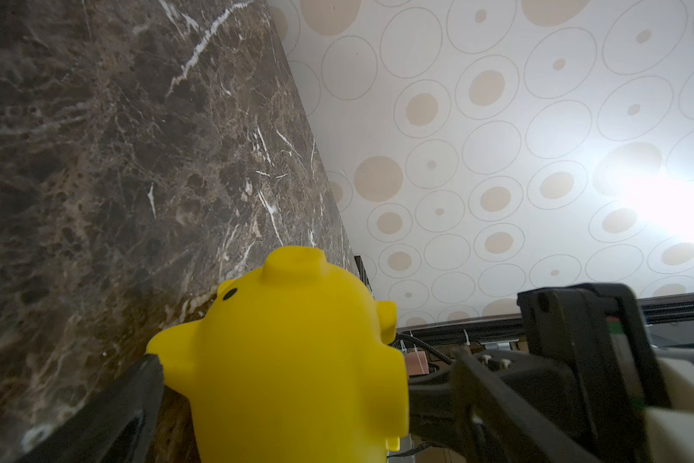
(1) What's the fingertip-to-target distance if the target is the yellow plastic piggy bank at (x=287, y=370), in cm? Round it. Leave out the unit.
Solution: 1
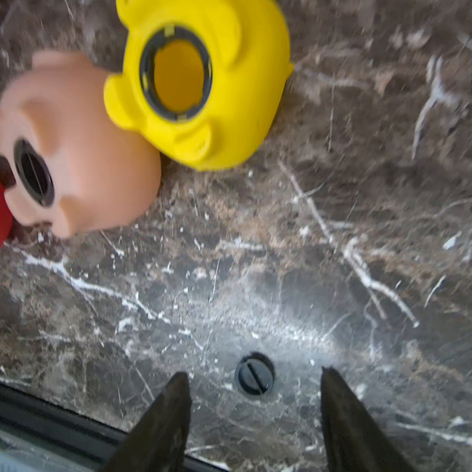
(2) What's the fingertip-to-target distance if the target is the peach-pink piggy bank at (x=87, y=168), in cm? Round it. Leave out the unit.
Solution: 16
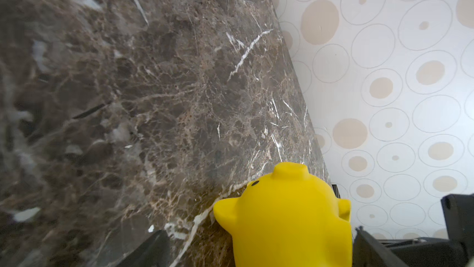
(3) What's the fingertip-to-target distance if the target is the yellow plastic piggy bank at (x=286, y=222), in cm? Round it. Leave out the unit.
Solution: 4
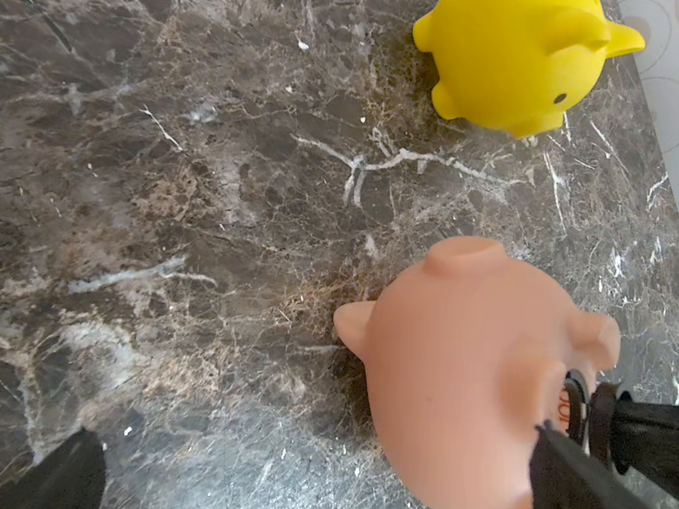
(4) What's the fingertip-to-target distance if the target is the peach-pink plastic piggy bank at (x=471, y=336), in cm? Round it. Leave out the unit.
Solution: 9
